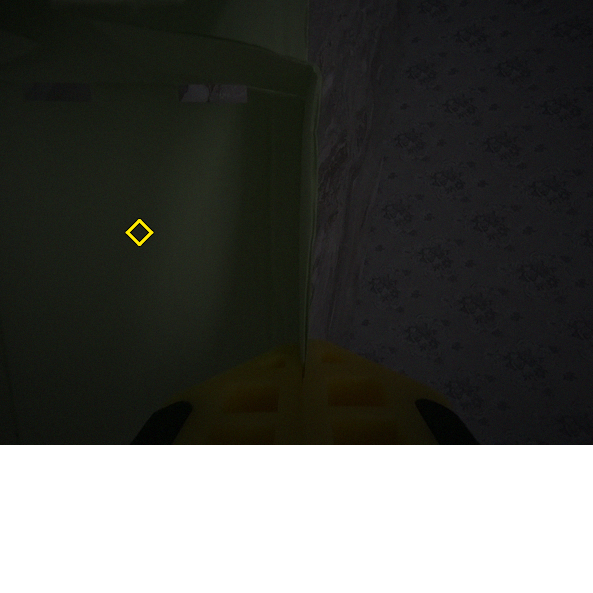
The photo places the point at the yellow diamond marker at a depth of 13.8 cm.
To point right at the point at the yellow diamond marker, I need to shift 6.2 cm left and 1.0 cm up.
